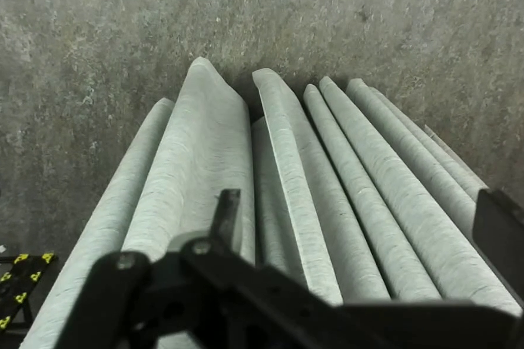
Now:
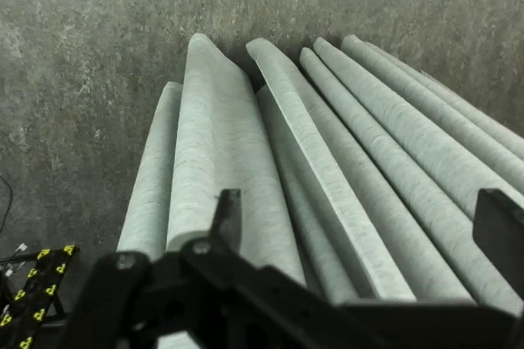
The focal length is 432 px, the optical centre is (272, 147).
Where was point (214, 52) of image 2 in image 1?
[215, 78]
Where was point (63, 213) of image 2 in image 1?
[47, 220]
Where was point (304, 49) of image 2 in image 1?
[309, 86]
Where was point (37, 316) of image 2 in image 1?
[2, 324]
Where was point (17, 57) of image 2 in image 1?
[26, 61]
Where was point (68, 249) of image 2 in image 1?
[46, 257]
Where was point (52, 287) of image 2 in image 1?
[22, 294]
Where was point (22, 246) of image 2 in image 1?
[1, 248]
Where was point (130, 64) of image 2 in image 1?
[135, 81]
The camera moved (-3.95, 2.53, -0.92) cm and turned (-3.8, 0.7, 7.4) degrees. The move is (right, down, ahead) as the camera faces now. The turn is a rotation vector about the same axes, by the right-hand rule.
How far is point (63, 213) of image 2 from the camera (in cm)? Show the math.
Same point in image 1: (47, 220)
Lens distortion: small
With the camera's turn undone = (47, 220) rotated by (3.8, -0.7, -7.4) degrees = (52, 220)
Parallax in x = 52 - 63 = -11 px
Pixels from centre = 52 - 272 = -220 px
Depth = (focal length * move right - pixels from centre * move ahead) / parallax = (432 * (-3.95) - (-220) * (-0.92)) / (-11) = (-1706.4 - 202.4) / (-11) = -1908.8 / (-11) = 173.5 cm
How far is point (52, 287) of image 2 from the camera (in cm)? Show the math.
Same point in image 1: (22, 294)
Lens distortion: small
With the camera's turn undone = (22, 294) rotated by (3.8, -0.7, -7.4) degrees = (40, 294)
Parallax in x = 40 - 52 = -12 px
Pixels from centre = 40 - 272 = -232 px
Depth = (focal length * move right - pixels from centre * move ahead) / parallax = (432 * (-3.95) - (-232) * (-0.92)) / (-12) = (-1706.4 - 213.44) / (-12) = -1919.84 / (-12) = 160.0 cm
